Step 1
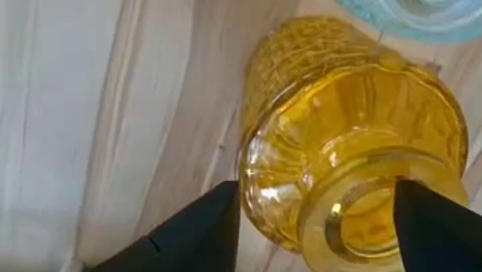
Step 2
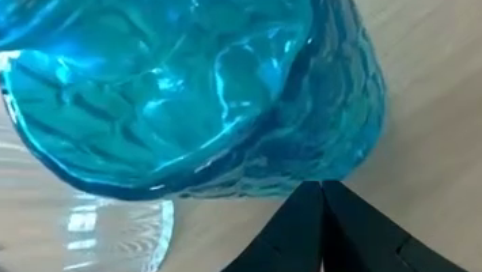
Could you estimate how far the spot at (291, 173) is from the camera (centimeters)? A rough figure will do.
11 centimetres.
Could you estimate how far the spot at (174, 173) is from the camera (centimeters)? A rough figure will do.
8 centimetres.
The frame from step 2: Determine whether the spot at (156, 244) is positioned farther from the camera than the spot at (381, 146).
Yes.
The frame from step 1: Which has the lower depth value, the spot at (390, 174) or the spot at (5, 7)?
The spot at (390, 174).
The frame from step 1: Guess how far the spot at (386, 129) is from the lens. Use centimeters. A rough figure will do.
11 centimetres.
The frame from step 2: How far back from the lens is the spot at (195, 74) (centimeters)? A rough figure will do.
8 centimetres.
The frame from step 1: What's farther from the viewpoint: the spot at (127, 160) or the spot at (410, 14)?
The spot at (127, 160).
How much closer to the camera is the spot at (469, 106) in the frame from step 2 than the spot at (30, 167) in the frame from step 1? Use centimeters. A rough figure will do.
9 centimetres.
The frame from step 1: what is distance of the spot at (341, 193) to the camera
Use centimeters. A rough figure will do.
11 centimetres.
